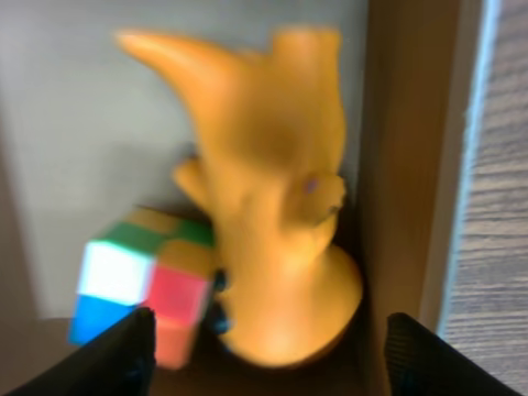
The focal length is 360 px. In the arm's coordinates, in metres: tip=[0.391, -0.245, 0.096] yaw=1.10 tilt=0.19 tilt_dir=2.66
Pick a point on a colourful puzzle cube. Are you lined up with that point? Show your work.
Colourful puzzle cube: pixel (146, 263)
Spot straight below the gripper: (271, 262)
Error right in the picture ~ -0.051 m
Error up in the picture ~ -0.007 m
Picture right, in the arm's axes = (cos(yaw), sin(yaw)) = (cos(1.10), sin(1.10)) = (0.454, 0.891)
Picture up, in the arm's axes = (-sin(yaw), cos(yaw)) = (-0.891, 0.454)
Move = error right * picture right + error up * picture up = -0.051 * (0.454, 0.891) + (-0.007) * (-0.891, 0.454) = (-0.017, -0.049) m
New position = tip + move = (0.391, -0.245) + (-0.017, -0.049) = (0.374, -0.294) m
Length of the move = sqrt((-0.017)**2 + (-0.049)**2) = 0.052 m
Lined up (within 0.02 m)? 0.052 >= 0.02, so no
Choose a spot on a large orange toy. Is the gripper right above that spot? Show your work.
Large orange toy: pixel (262, 99)
Spot straight below the gripper: (271, 262)
Error right in the picture ~ -0.004 m
Error up in the picture ~ 0.059 m
Picture right, in the arm's axes = (cos(yaw), sin(yaw)) = (cos(1.10), sin(1.10)) = (0.454, 0.891)
Picture up, in the arm's axes = (-sin(yaw), cos(yaw)) = (-0.891, 0.454)
Move = error right * picture right + error up * picture up = -0.004 * (0.454, 0.891) + 0.059 * (-0.891, 0.454) = (-0.054, 0.023) m
New position = tip + move = (0.391, -0.245) + (-0.054, 0.023) = (0.337, -0.222) m
Length of the move = sqrt((-0.054)**2 + 0.023**2) = 0.059 m
Lined up (within 0.02 m)? 0.059 >= 0.02, so no
